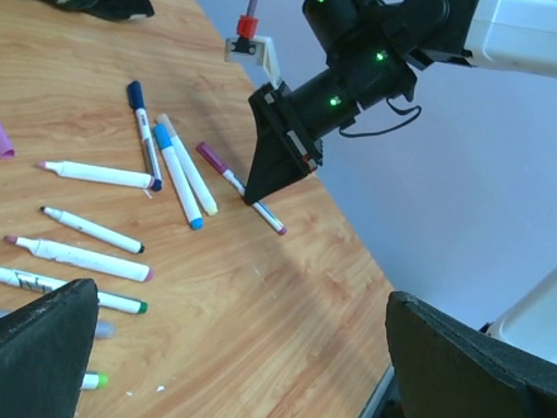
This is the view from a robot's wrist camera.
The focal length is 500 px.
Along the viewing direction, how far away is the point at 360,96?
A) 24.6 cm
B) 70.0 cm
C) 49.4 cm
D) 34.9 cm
C)
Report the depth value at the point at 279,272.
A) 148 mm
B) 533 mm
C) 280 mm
B)
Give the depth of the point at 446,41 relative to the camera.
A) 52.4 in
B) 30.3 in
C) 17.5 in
C)
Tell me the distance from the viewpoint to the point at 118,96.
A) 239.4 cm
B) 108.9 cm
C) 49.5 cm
C)
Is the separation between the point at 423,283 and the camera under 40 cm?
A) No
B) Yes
A)
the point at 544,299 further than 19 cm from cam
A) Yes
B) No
A)
